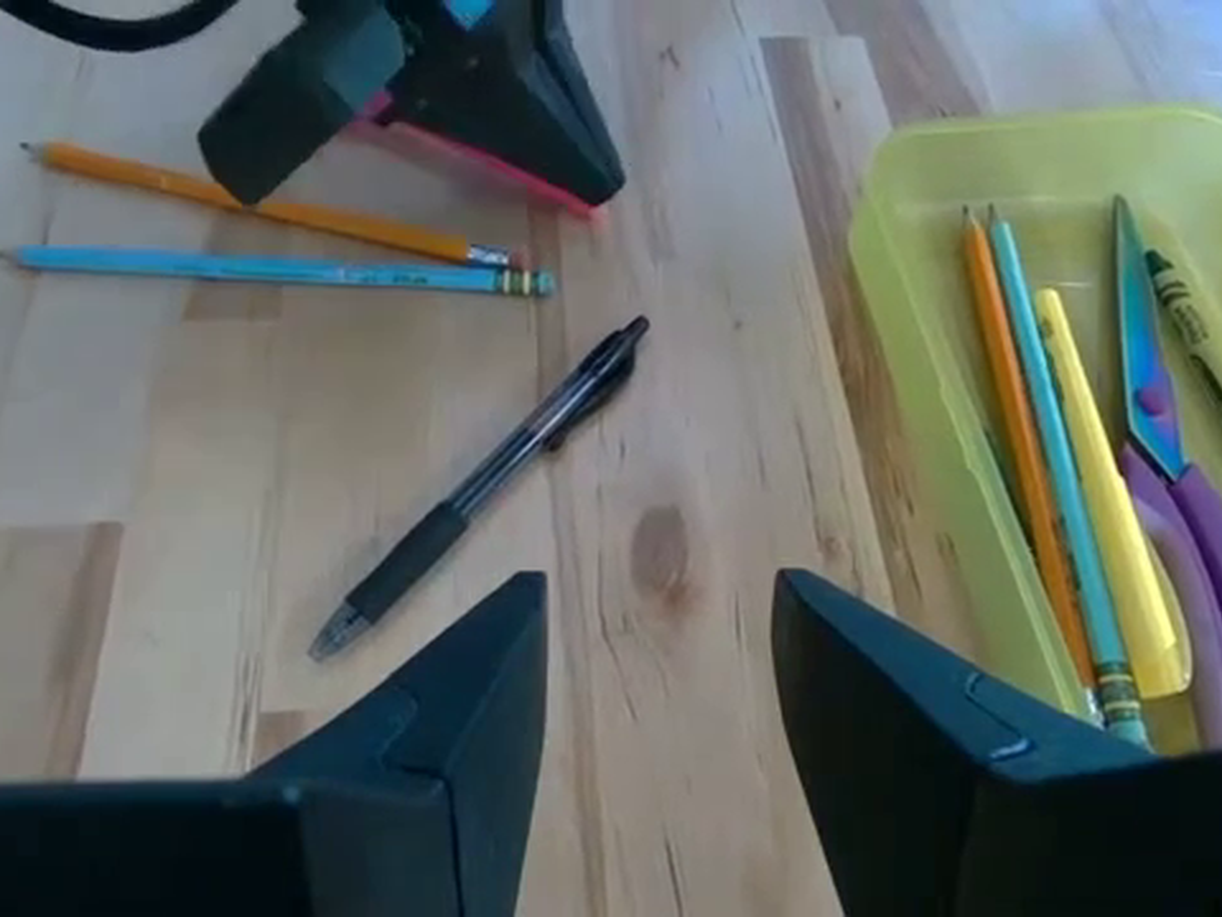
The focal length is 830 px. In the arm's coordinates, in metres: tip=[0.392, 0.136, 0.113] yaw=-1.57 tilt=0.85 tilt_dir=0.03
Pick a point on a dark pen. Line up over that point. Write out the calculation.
Dark pen: pixel (599, 378)
Spot straight below the gripper: (636, 751)
Error right in the picture ~ -0.009 m
Error up in the picture ~ 0.110 m
Picture right, in the arm's axes = (cos(yaw), sin(yaw)) = (cos(-1.57), sin(-1.57)) = (0.001, -1.000)
Picture up, in the arm's axes = (-sin(yaw), cos(yaw)) = (1.000, 0.001)
Move = error right * picture right + error up * picture up = -0.009 * (0.001, -1.000) + 0.110 * (1.000, 0.001) = (0.110, 0.009) m
New position = tip + move = (0.392, 0.136) + (0.110, 0.009) = (0.502, 0.145) m
Distance to move = sqrt(0.110**2 + 0.009**2) = 0.110 m
Lined up already (within 0.02 m)? 0.110 >= 0.02, so no
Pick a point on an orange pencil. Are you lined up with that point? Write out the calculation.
Orange pencil: pixel (1039, 510)
Spot straight below the gripper: (636, 751)
Error right in the picture ~ 0.118 m
Error up in the picture ~ 0.065 m
Picture right, in the arm's axes = (cos(yaw), sin(yaw)) = (cos(-1.57), sin(-1.57)) = (0.001, -1.000)
Picture up, in the arm's axes = (-sin(yaw), cos(yaw)) = (1.000, 0.001)
Move = error right * picture right + error up * picture up = 0.118 * (0.001, -1.000) + 0.065 * (1.000, 0.001) = (0.065, -0.118) m
New position = tip + move = (0.392, 0.136) + (0.065, -0.118) = (0.457, 0.018) m
Distance to move = sqrt(0.065**2 + (-0.118)**2) = 0.135 m
Lined up (within 0.02 m)? 0.135 >= 0.02, so no
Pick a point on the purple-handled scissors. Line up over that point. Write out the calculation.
Purple-handled scissors: pixel (1220, 564)
Spot straight below the gripper: (636, 751)
Error right in the picture ~ 0.165 m
Error up in the picture ~ 0.049 m
Picture right, in the arm's axes = (cos(yaw), sin(yaw)) = (cos(-1.57), sin(-1.57)) = (0.001, -1.000)
Picture up, in the arm's axes = (-sin(yaw), cos(yaw)) = (1.000, 0.001)
Move = error right * picture right + error up * picture up = 0.165 * (0.001, -1.000) + 0.049 * (1.000, 0.001) = (0.049, -0.165) m
New position = tip + move = (0.392, 0.136) + (0.049, -0.165) = (0.441, -0.029) m
Distance to move = sqrt(0.049**2 + (-0.165)**2) = 0.172 m
Lined up already (within 0.02 m)? 0.172 >= 0.02, so no
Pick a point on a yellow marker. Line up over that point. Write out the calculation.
Yellow marker: pixel (1159, 640)
Spot straight below the gripper: (636, 751)
Error right in the picture ~ 0.133 m
Error up in the picture ~ 0.024 m
Picture right, in the arm's axes = (cos(yaw), sin(yaw)) = (cos(-1.57), sin(-1.57)) = (0.001, -1.000)
Picture up, in the arm's axes = (-sin(yaw), cos(yaw)) = (1.000, 0.001)
Move = error right * picture right + error up * picture up = 0.133 * (0.001, -1.000) + 0.024 * (1.000, 0.001) = (0.024, -0.133) m
New position = tip + move = (0.392, 0.136) + (0.024, -0.133) = (0.416, 0.003) m
Distance to move = sqrt(0.024**2 + (-0.133)**2) = 0.135 m
Lined up already (within 0.02 m)? 0.135 >= 0.02, so no
